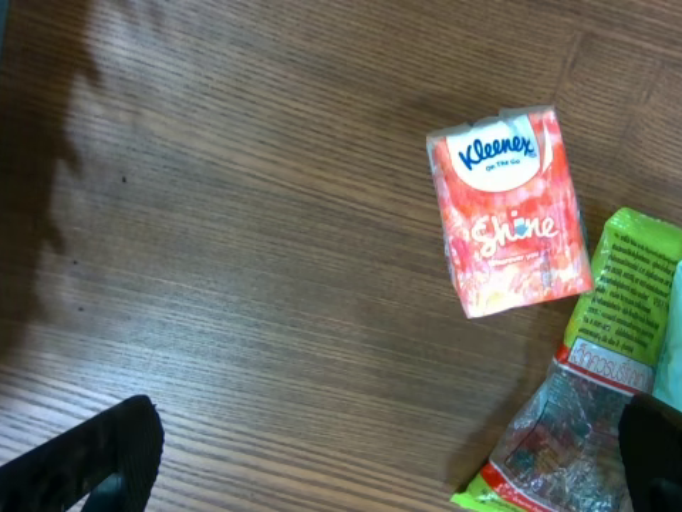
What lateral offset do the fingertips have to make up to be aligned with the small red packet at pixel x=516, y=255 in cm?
right by 4.8 centimetres
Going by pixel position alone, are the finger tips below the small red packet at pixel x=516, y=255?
yes
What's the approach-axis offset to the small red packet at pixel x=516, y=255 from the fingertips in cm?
around 9.1 centimetres
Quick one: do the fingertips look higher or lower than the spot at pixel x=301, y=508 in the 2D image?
higher
